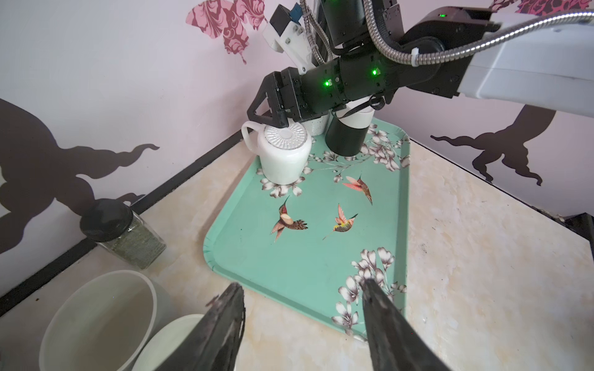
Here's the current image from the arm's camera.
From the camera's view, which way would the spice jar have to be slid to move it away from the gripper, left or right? Left
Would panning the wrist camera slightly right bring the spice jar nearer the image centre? No
